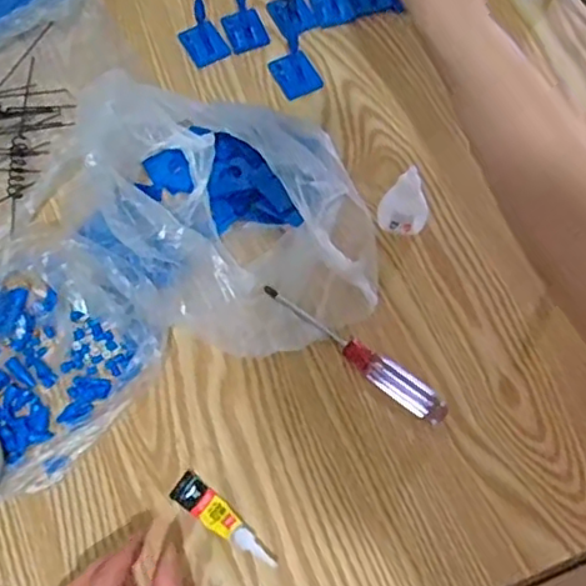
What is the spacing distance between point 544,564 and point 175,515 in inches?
9.07

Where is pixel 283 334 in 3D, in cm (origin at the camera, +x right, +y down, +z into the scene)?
(-0.7, 2.9, 50.4)

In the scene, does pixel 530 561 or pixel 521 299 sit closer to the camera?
pixel 530 561

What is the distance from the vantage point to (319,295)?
518 mm

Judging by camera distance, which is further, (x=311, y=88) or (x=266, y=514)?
(x=311, y=88)

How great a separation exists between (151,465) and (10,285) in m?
0.177

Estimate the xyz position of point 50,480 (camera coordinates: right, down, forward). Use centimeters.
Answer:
(-16.0, 12.4, 46.6)

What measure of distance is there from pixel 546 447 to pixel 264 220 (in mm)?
254

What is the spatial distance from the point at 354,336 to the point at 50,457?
0.224 m

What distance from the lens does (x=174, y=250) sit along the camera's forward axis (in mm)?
484

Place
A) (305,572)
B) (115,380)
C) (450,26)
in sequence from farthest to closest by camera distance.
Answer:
(115,380), (305,572), (450,26)

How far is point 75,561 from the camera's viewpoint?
447 mm

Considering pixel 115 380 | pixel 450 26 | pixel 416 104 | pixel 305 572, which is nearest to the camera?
pixel 450 26

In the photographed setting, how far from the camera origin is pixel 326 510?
46.0cm

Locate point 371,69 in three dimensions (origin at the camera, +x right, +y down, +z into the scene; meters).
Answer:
(0.068, -0.194, 0.610)

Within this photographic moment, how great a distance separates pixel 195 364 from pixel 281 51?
0.295 meters

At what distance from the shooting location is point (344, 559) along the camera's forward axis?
44.7 cm

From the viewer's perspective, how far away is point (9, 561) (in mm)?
448

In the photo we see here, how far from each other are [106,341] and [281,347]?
127 millimetres

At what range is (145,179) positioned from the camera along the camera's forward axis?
1.864ft

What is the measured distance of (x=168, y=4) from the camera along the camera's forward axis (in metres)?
0.655

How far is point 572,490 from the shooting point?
18.09 inches

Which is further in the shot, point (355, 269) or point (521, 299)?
point (521, 299)
